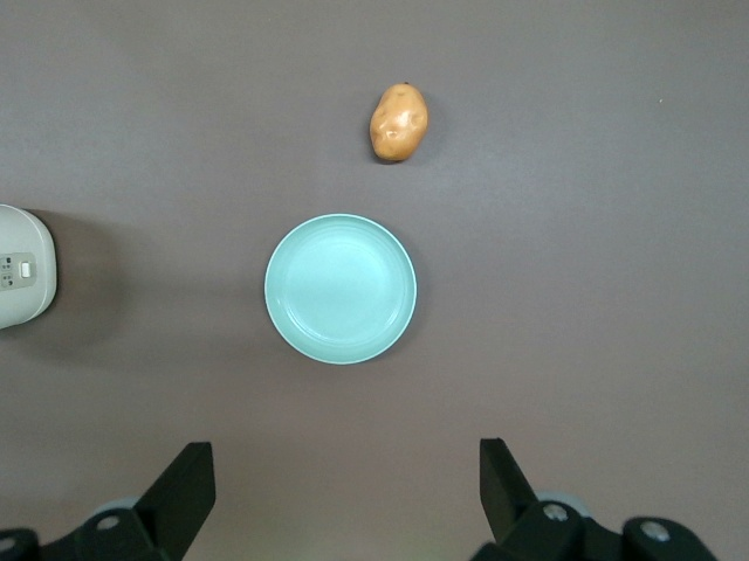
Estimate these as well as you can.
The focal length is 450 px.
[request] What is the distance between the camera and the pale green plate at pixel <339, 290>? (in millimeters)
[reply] 600 millimeters
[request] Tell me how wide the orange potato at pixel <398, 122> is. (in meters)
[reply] 0.067 meters
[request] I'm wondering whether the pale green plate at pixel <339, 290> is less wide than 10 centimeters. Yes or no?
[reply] No
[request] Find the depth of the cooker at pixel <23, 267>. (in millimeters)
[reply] 546 millimeters
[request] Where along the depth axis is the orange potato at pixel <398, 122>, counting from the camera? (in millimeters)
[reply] 529 millimeters
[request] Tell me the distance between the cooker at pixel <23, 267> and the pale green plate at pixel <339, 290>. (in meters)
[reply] 0.387 meters
